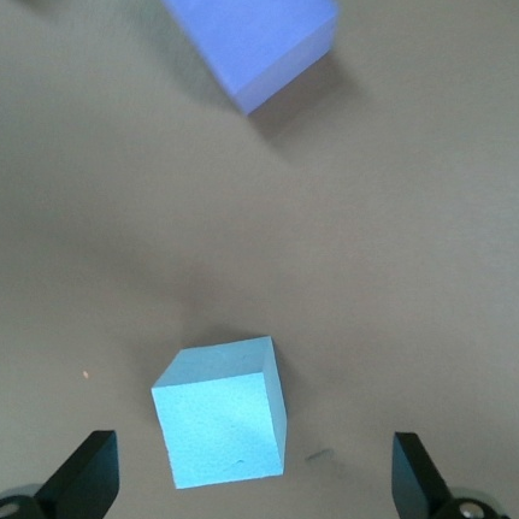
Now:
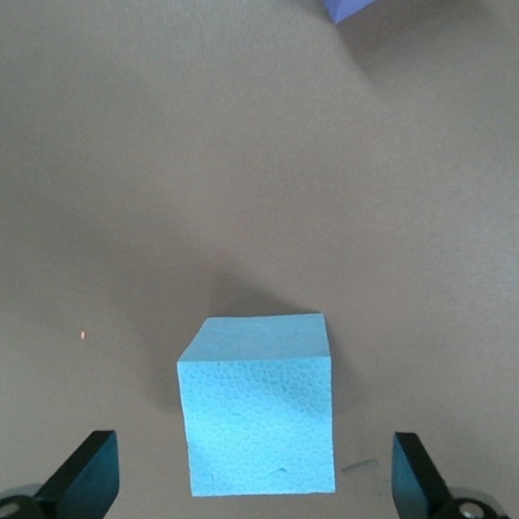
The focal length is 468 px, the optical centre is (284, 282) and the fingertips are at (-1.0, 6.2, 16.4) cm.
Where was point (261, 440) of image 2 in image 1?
[221, 440]
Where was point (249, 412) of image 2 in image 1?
[209, 420]
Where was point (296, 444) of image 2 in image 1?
[248, 441]
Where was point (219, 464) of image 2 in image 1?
[193, 461]
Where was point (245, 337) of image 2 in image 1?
[205, 363]
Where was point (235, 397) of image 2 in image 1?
[197, 410]
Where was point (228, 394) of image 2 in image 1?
[192, 408]
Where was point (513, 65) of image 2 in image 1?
[391, 129]
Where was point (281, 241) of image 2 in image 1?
[229, 283]
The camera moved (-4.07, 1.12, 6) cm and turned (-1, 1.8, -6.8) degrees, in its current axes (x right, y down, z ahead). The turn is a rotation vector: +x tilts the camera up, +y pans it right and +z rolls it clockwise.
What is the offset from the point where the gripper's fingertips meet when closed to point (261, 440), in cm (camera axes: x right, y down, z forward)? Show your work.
In image 1: (221, 440)
Lens distortion: small
With the camera's turn undone = (221, 440) rotated by (1, -1.8, 6.8) degrees = (189, 422)
Parallax in x = 189 - 261 = -72 px
Pixels from centre = 189 - 284 = -95 px
Depth = (focal length * move right - pixels from centre * move ahead) / parallax = (468 * (-4.07) - (-95) * 6) / (-72) = (-1904.76 - (-570)) / (-72) = -1334.76 / (-72) = 18.5 cm
Right of the camera = (x - centre x) * depth / focal length = (261 - 284) * 18.5 / 468 = -0.9 cm
Down from the camera = (y - centre y) * depth / focal length = (440 - 282) * 18.5 / 468 = 6.2 cm
From the fingertips = (right, down, depth) - fingertips = (-0.9, 6.2, 18.5) - (-1.0, 6.2, 16.4) = (0.1, 0.0, 2.1) cm
Would closing now pinch that exact spot? no
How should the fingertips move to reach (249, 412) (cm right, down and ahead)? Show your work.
In image 1: (209, 420)
Lens distortion: small
With the camera's turn undone = (209, 420) rotated by (1, -1.8, 6.8) degrees = (179, 401)
Parallax in x = 179 - 249 = -70 px
Pixels from centre = 179 - 284 = -105 px
Depth = (focal length * move right - pixels from centre * move ahead) / parallax = (468 * (-4.07) - (-105) * 6) / (-70) = (-1904.76 - (-630)) / (-70) = -1274.76 / (-70) = 18.2 cm
Right of the camera = (x - centre x) * depth / focal length = (249 - 284) * 18.2 / 468 = -1.4 cm
Down from the camera = (y - centre y) * depth / focal length = (412 - 282) * 18.2 / 468 = 5.1 cm
From the fingertips = (right, down, depth) - fingertips = (-1.4, 5.1, 18.2) - (-1.0, 6.2, 16.4) = (-0.4, -1.1, 1.8) cm
Would closing now pinch that exact spot? no
